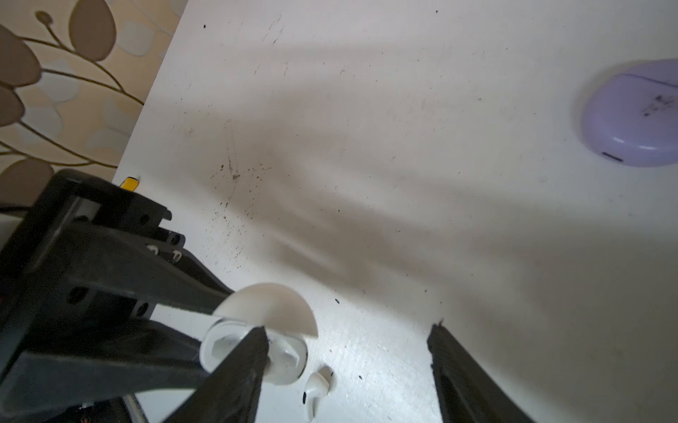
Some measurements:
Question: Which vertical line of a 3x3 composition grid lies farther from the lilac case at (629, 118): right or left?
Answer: Left

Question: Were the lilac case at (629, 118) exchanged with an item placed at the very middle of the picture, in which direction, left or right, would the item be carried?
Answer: Right

